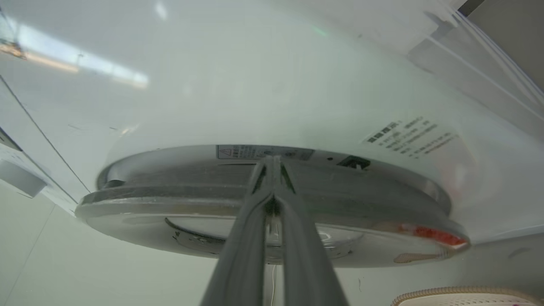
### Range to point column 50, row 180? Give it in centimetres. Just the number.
23.7

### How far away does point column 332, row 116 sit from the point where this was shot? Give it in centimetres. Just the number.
12.5

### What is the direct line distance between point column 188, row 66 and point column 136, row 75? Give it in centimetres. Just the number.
3.0

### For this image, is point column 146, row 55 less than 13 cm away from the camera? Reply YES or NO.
YES.

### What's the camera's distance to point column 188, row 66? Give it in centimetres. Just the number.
10.0

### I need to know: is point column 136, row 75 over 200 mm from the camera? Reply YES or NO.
NO.

